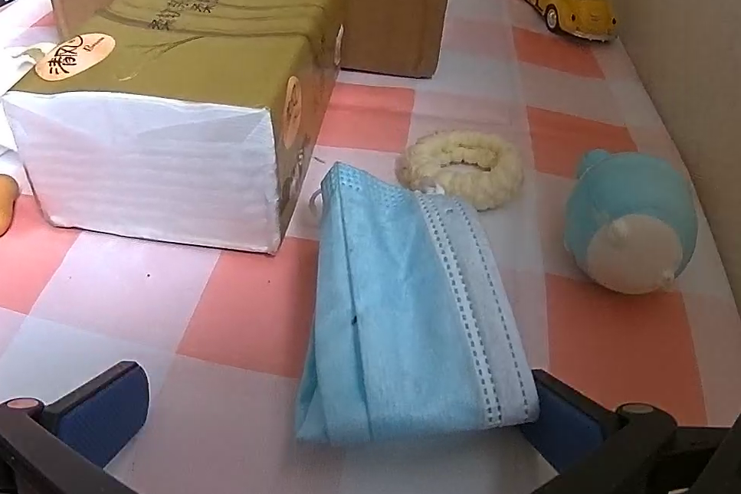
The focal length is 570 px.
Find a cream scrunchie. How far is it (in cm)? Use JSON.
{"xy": [464, 168], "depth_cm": 21.8}
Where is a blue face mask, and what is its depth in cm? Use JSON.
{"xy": [406, 313], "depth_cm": 14.1}
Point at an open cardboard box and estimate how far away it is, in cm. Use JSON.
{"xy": [391, 21], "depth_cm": 26.4}
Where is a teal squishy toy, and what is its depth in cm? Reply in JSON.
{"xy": [629, 220], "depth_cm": 15.9}
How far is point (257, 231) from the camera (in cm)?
18.4
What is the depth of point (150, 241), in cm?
19.7
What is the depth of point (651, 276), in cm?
16.4
